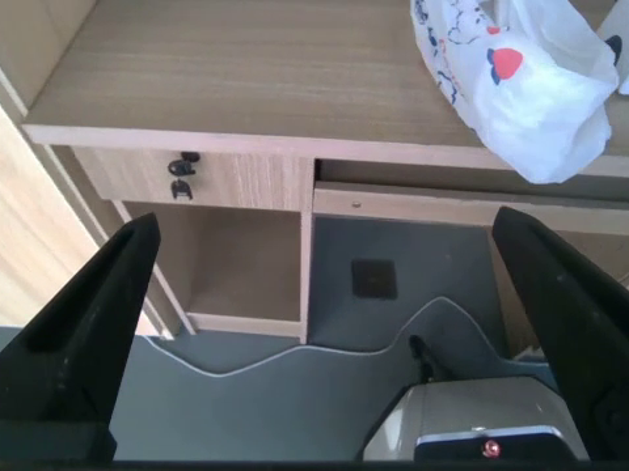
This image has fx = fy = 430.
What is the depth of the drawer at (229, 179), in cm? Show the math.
Actual span ≈ 28.7 cm
Edges: (87, 172), (307, 184)
Span in the image = √((307 - 87)² + (184 - 172)²) = 220 px
Depth = focal length · actual span / span in the image = 430 · 28.7 / 220 = 56.1 cm
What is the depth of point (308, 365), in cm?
105.7
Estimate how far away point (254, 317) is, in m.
1.01
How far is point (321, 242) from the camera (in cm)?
124.2
